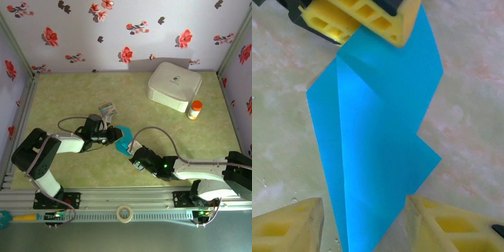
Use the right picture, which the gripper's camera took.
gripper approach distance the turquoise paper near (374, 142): 4.0 cm
